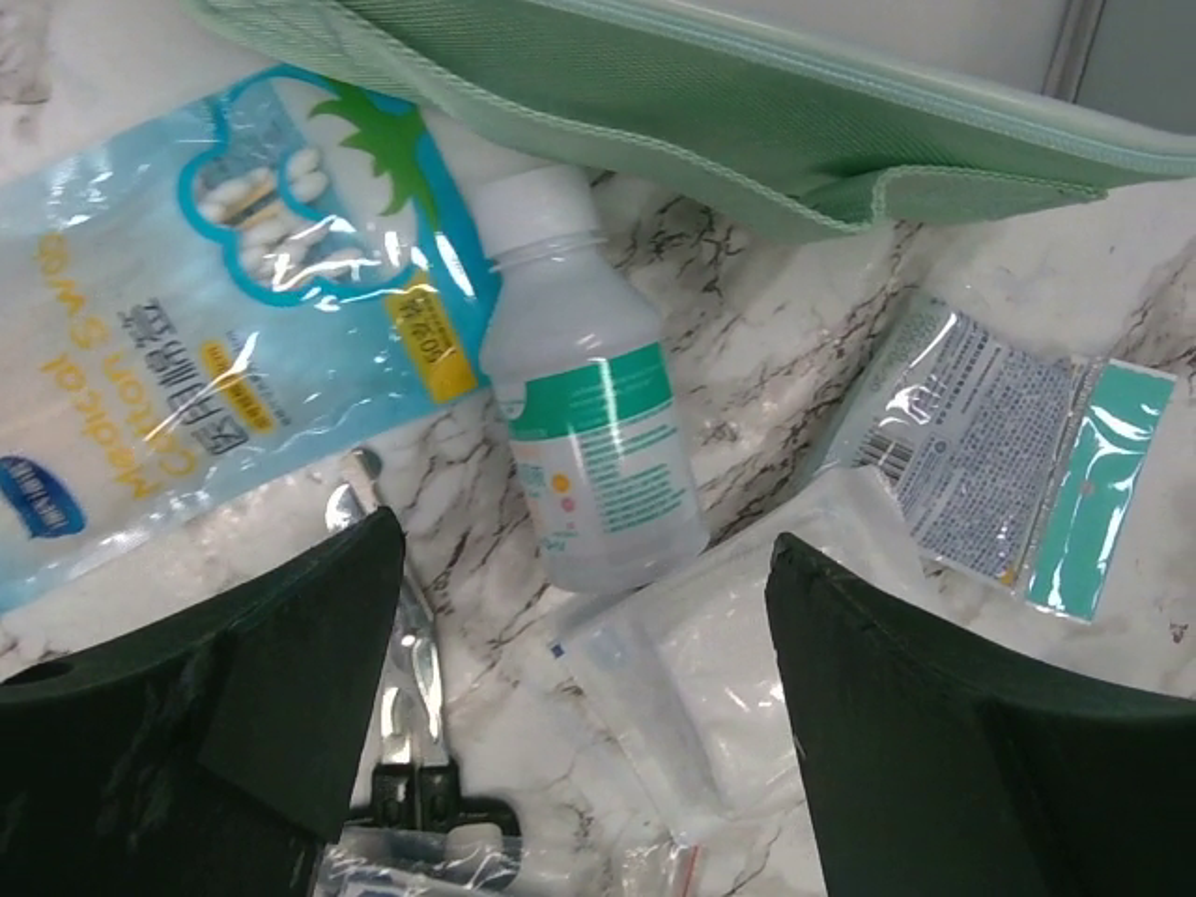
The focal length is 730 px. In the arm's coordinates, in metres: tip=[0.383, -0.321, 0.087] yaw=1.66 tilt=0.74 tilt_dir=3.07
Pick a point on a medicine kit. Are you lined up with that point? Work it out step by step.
Medicine kit: at (748, 94)
Where the gripper would land if lowered vertically: (559, 519)
Offset right in the image ≈ 0.031 m
Offset up in the image ≈ 0.085 m
Image right, in the arm's axes = (cos(yaw), sin(yaw)) = (cos(1.66), sin(1.66)) = (-0.089, 0.996)
Image up, in the arm's axes = (-sin(yaw), cos(yaw)) = (-0.996, -0.089)
Move = offset right · image right + offset up · image up = 0.031 · (-0.089, 0.996) + 0.085 · (-0.996, -0.089) = (-0.087, 0.023) m
Target = tip + move = (0.383, -0.321) + (-0.087, 0.023) = (0.296, -0.298) m
Length of the move = √((-0.087)² + 0.023²) = 0.090 m
Lined up (within 0.02 m)? 0.090 ≥ 0.02, so no
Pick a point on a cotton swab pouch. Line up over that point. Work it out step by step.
Cotton swab pouch: at (206, 318)
Where the gripper would land if lowered vertically: (559, 519)
Offset right in the image ≈ -0.084 m
Offset up in the image ≈ 0.048 m
Image right, in the arm's axes = (cos(yaw), sin(yaw)) = (cos(1.66), sin(1.66)) = (-0.089, 0.996)
Image up, in the arm's axes = (-sin(yaw), cos(yaw)) = (-0.996, -0.089)
Move = offset right · image right + offset up · image up = -0.084 · (-0.089, 0.996) + 0.048 · (-0.996, -0.089) = (-0.040, -0.088) m
Target = tip + move = (0.383, -0.321) + (-0.040, -0.088) = (0.343, -0.409) m
Length of the move = √((-0.040)² + (-0.088)²) = 0.097 m
Already lined up (within 0.02 m)? 0.097 ≥ 0.02, so no
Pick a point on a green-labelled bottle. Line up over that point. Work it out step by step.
Green-labelled bottle: at (589, 449)
Where the gripper would land if lowered vertically: (559, 519)
Offset right in the image ≈ 0.007 m
Offset up in the image ≈ 0.017 m
Image right, in the arm's axes = (cos(yaw), sin(yaw)) = (cos(1.66), sin(1.66)) = (-0.089, 0.996)
Image up, in the arm's axes = (-sin(yaw), cos(yaw)) = (-0.996, -0.089)
Move = offset right · image right + offset up · image up = 0.007 · (-0.089, 0.996) + 0.017 · (-0.996, -0.089) = (-0.018, 0.005) m
Target = tip + move = (0.383, -0.321) + (-0.018, 0.005) = (0.365, -0.316) m
Length of the move = √((-0.018)² + 0.005²) = 0.019 m
Already lined up (within 0.02 m)? 0.019 < 0.02, so yes
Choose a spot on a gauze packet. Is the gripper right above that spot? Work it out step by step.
Gauze packet: at (692, 692)
Where the gripper would land if lowered vertically: (559, 519)
Offset right in the image ≈ 0.040 m
Offset up in the image ≈ -0.058 m
Image right, in the arm's axes = (cos(yaw), sin(yaw)) = (cos(1.66), sin(1.66)) = (-0.089, 0.996)
Image up, in the arm's axes = (-sin(yaw), cos(yaw)) = (-0.996, -0.089)
Move = offset right · image right + offset up · image up = 0.040 · (-0.089, 0.996) + (-0.058) · (-0.996, -0.089) = (0.054, 0.045) m
Target = tip + move = (0.383, -0.321) + (0.054, 0.045) = (0.437, -0.276) m
Length of the move = √(0.054² + 0.045²) = 0.070 m
Lined up (within 0.02 m)? 0.070 ≥ 0.02, so no
